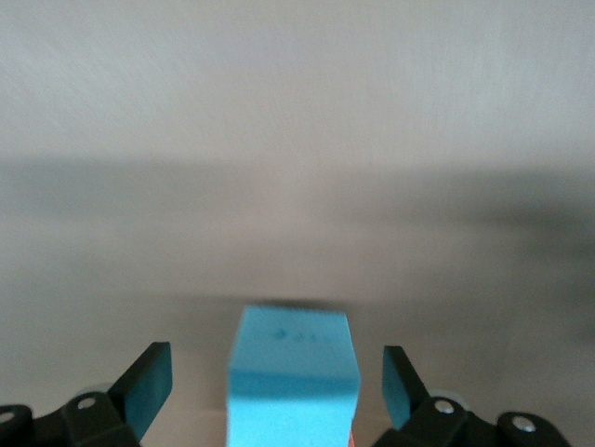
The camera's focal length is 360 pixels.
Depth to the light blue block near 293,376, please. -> Roughly 6.3 in from the viewpoint.
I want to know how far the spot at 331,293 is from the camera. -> It's roughly 8.3 in from the lens.
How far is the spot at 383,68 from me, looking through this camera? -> Its depth is about 7.0 in.
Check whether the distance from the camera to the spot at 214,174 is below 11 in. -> Yes
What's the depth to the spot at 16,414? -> Depth: 3.8 in.
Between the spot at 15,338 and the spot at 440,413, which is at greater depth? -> It's the spot at 15,338.
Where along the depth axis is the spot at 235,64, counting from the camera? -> 7.0 in from the camera.
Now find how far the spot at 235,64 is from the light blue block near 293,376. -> About 5.9 in.
